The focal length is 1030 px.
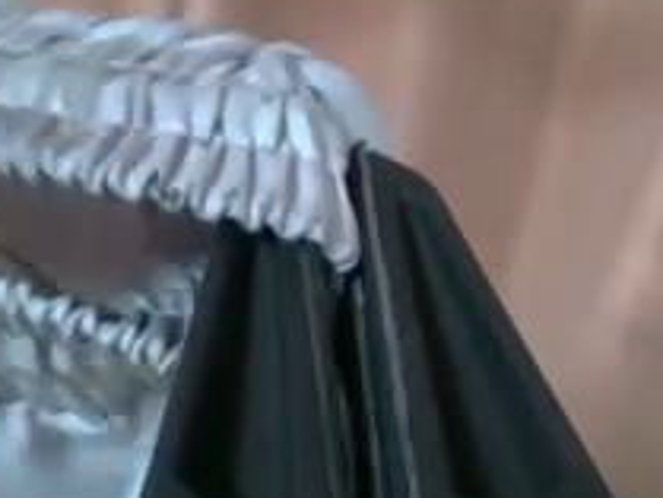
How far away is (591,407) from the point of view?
0.833 meters

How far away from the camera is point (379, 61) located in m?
0.719

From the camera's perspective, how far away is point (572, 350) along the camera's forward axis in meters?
0.812

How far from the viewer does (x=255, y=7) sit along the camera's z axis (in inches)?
28.39
